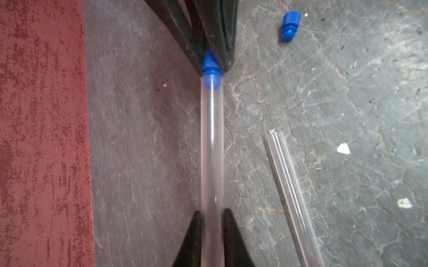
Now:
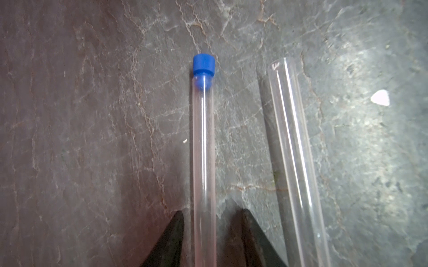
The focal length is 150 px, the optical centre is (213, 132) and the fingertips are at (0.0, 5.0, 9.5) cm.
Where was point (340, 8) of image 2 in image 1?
[308, 91]
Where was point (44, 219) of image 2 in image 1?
[144, 233]
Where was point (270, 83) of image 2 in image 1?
[269, 143]
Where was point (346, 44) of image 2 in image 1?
[316, 114]
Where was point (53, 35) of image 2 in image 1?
[135, 117]
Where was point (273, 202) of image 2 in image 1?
[283, 220]
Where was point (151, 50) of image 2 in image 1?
[194, 124]
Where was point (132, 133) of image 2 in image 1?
[189, 177]
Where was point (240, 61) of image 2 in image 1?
[250, 128]
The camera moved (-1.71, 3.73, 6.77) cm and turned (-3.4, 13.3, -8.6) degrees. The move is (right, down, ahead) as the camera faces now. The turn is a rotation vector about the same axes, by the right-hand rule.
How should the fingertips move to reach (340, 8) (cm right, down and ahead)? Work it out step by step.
Match in image 1: (308, 91)
Lens distortion: small
Without the rotation = (308, 91) rotated by (3.4, -13.3, 8.6) degrees = (271, 97)
Parallax in y = 97 - 8 = 89 px
Pixels from centre = 97 - 132 = -35 px
Depth = (focal length * move down - pixels from centre * move ahead) / parallax = (150 * 3.73 - (-35) * 6.77) / 89 = (559.5 - (-236.95)) / 89 = 796.45 / 89 = 8.9 cm
Right of the camera ~ 7.5 cm
Down from the camera ~ -7.0 cm
Offset = (right, down, depth) - fingertips = (7.5, -7.0, 8.9) - (0.0, 5.0, 9.5) = (7.5, -12.0, -0.6) cm
Would closing now pinch that exact spot? no
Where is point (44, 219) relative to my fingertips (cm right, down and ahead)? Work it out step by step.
Match in image 1: (144, 233)
Lens distortion: small
Without the rotation = (144, 233) rotated by (3.4, -13.3, 8.6) degrees = (83, 220)
Parallax in x = 83 - 44 = 39 px
Pixels from centre = 83 - 213 = -130 px
Depth = (focal length * move right - pixels from centre * move ahead) / parallax = (150 * (-1.71) - (-130) * 6.77) / 39 = (-256.5 - (-880.1)) / 39 = 623.6 / 39 = 16.0 cm
Right of the camera ~ -18.1 cm
Down from the camera ~ 8.7 cm
Offset = (right, down, depth) - fingertips = (-18.1, 8.7, 16.0) - (0.0, 5.0, 9.5) = (-18.1, 3.7, 6.5) cm
Would closing now pinch that exact spot? no
